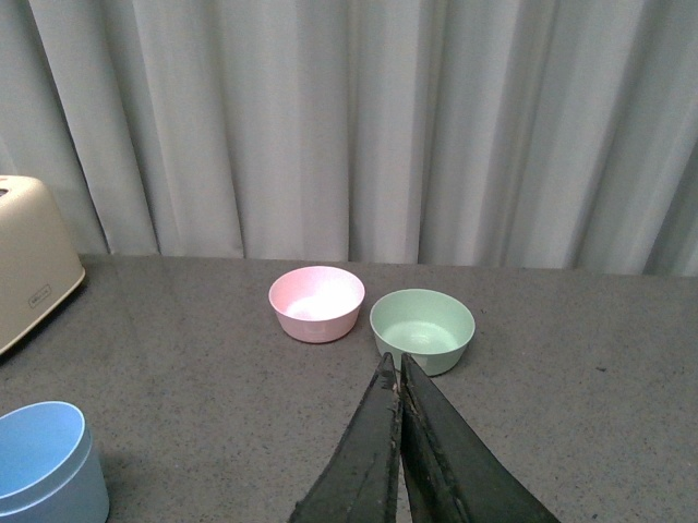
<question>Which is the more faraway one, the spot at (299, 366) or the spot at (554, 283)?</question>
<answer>The spot at (554, 283).</answer>
